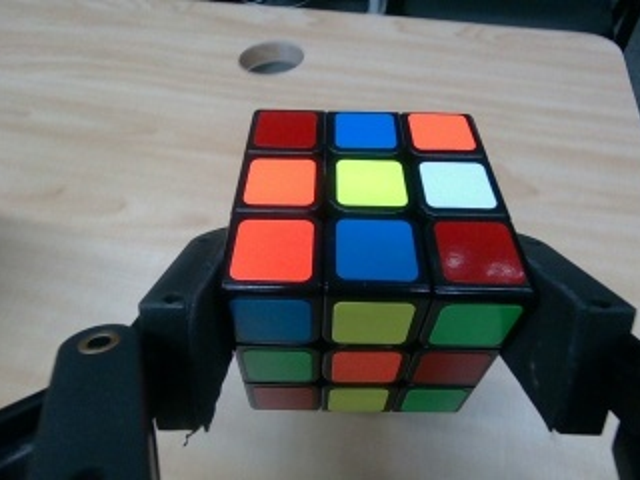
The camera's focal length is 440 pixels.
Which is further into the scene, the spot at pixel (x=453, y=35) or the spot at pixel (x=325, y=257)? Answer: spot at pixel (x=453, y=35)
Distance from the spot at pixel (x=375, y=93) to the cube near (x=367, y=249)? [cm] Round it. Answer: 24
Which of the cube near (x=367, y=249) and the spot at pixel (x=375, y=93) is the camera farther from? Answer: spot at pixel (x=375, y=93)
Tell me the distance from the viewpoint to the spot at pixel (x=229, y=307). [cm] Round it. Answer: 8
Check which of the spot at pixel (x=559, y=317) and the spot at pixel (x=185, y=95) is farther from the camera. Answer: spot at pixel (x=185, y=95)
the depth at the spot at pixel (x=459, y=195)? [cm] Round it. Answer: 8
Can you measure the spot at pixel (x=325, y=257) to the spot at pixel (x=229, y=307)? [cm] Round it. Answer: 2
